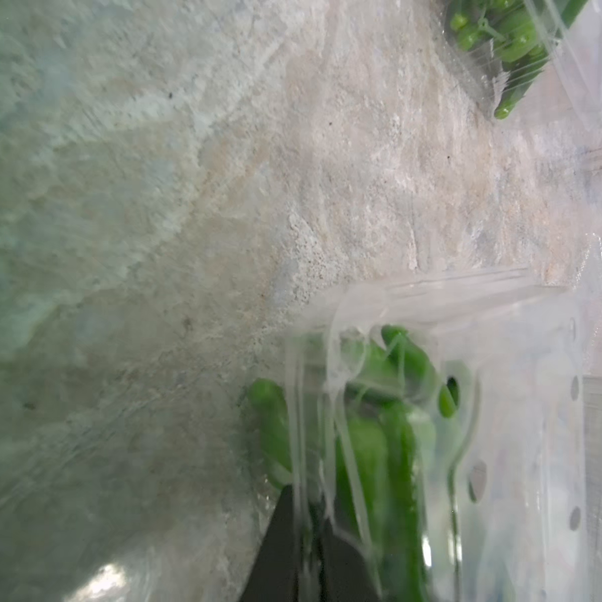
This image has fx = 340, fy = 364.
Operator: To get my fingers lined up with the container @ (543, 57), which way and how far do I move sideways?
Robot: Right by 14cm
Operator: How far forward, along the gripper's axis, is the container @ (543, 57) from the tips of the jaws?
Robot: 19cm
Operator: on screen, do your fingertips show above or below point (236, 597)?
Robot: Above
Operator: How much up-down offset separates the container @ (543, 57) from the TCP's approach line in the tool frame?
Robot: Up by 12cm
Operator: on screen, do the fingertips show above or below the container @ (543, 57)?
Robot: Below
